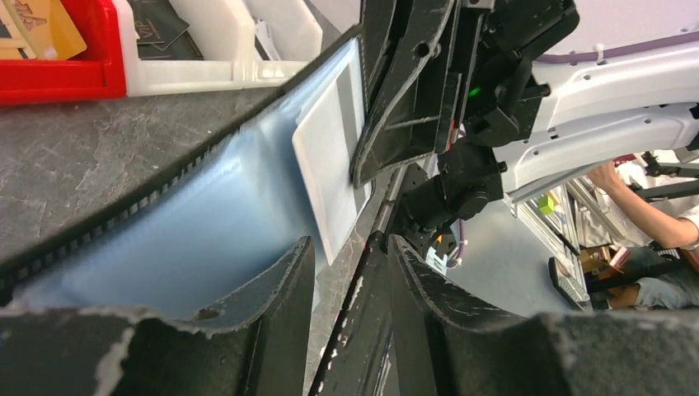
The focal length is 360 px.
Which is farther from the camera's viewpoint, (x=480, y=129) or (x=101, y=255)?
(x=480, y=129)

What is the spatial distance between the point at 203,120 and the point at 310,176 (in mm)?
282

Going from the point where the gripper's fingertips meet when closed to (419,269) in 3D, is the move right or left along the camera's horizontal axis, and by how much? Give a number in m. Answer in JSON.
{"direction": "right", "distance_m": 0.020}

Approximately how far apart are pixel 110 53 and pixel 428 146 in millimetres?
253

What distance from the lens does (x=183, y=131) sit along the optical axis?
0.346m

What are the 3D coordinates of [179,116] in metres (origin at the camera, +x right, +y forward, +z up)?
(-0.175, 0.351, 0.081)

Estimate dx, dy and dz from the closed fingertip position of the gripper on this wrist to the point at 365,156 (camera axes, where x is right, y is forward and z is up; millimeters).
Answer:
(7, 23, 39)

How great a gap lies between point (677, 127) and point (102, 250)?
1.554ft

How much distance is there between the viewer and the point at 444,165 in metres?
0.449

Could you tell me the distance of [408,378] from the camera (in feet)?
0.287

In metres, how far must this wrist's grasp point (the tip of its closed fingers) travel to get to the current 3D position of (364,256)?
0.284

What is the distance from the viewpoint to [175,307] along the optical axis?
0.102m

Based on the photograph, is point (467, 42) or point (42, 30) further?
point (42, 30)

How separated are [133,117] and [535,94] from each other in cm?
35.7

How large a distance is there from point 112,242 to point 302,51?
424mm

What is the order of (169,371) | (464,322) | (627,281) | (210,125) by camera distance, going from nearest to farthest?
(169,371)
(464,322)
(210,125)
(627,281)

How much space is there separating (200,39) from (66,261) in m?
0.374

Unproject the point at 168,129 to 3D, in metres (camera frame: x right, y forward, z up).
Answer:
(-0.178, 0.337, 0.066)

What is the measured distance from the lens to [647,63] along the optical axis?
30.4 cm

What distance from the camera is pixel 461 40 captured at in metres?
0.214

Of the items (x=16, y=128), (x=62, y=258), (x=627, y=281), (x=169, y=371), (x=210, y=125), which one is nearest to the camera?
(x=169, y=371)

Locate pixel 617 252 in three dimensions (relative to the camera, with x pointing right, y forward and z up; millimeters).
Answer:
(2110, 2837, -427)

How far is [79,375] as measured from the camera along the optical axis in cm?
3.0

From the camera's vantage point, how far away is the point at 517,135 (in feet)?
1.102

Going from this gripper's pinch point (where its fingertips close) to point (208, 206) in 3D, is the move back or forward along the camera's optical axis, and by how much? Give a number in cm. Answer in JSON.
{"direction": "back", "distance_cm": 4.7}

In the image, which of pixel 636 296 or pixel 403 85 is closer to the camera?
pixel 403 85

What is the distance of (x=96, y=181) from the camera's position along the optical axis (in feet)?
0.909
